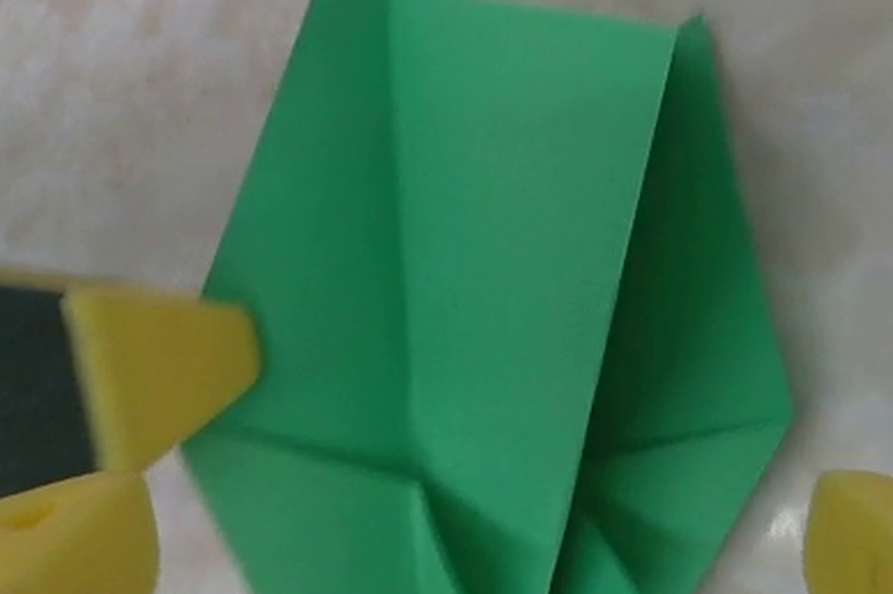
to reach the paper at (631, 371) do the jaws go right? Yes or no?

yes

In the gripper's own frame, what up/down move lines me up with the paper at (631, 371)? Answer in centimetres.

5.2cm down

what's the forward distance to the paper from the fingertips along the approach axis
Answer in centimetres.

approximately 9.0cm

